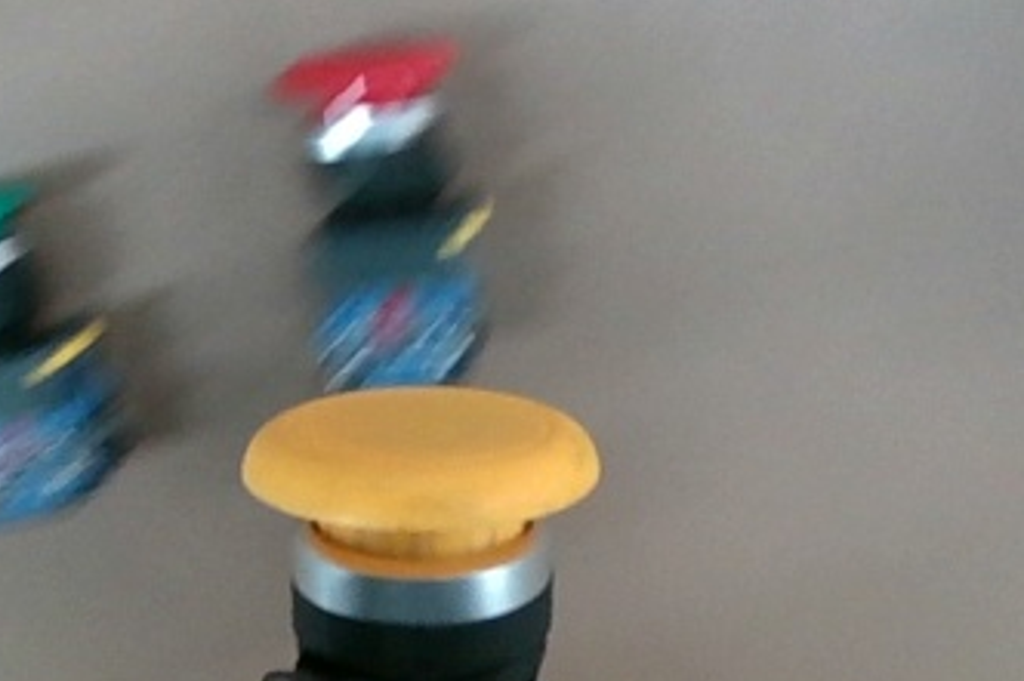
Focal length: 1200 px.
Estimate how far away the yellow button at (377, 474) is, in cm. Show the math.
Actual size ~ 4.0 cm
Opposite edges: (245, 481), (596, 465)
Apparent size = sqrt((596 - 245)**2 + (481 - 465)**2) = 351 px
Distance from the camera = focal length * actual size / apparent size = 1200 * 4.0 / 351 = 13.7 cm
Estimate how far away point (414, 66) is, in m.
0.271
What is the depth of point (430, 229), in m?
0.279
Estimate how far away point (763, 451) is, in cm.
32.0
